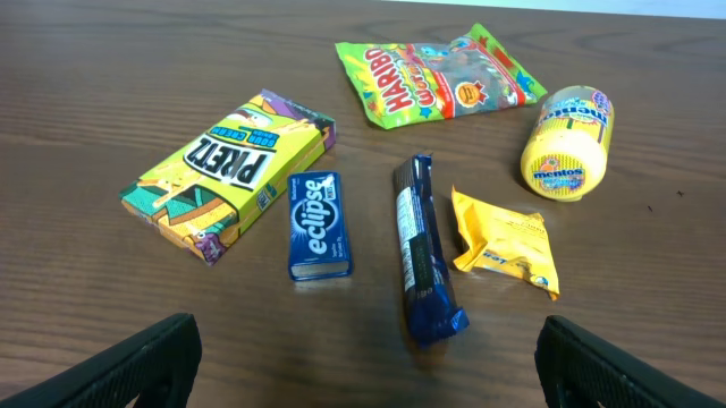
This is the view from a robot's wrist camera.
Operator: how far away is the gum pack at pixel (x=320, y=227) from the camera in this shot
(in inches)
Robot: 9.5 in.
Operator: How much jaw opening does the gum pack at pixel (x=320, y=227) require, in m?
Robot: 0.035 m.
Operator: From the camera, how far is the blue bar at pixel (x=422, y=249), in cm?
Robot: 22.7 cm.
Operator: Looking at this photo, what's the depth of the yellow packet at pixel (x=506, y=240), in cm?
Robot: 22.2 cm.
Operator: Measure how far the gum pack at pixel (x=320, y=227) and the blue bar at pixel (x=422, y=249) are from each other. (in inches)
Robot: 2.6 in.
